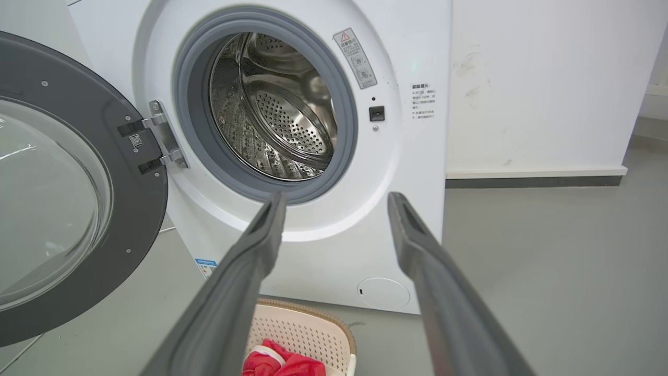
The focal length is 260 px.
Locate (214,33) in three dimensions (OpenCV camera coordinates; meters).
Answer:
(-0.177, -0.230, 0.386)

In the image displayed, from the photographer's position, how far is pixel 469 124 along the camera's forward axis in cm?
89.4

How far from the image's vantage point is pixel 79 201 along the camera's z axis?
40.4 centimetres

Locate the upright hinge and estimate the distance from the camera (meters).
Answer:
(162, 139), 0.494 meters

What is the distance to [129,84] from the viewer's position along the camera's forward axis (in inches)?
17.83

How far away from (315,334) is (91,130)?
0.531 metres

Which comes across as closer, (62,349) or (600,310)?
(600,310)

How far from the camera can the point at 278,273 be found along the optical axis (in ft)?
2.002

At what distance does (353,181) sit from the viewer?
0.455 m

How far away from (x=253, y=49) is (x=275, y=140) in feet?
0.892

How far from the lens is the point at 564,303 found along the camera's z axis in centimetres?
55.8

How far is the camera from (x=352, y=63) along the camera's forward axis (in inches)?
14.09

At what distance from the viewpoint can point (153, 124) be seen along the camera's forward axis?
0.474 meters

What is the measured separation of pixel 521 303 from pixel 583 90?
0.685 metres

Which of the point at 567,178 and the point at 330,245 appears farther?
the point at 567,178

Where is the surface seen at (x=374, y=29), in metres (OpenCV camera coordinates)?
(0.053, -0.193, 0.315)

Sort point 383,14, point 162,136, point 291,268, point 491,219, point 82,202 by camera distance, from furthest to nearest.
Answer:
point 491,219 > point 291,268 > point 162,136 > point 82,202 > point 383,14

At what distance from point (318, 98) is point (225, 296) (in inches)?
30.38
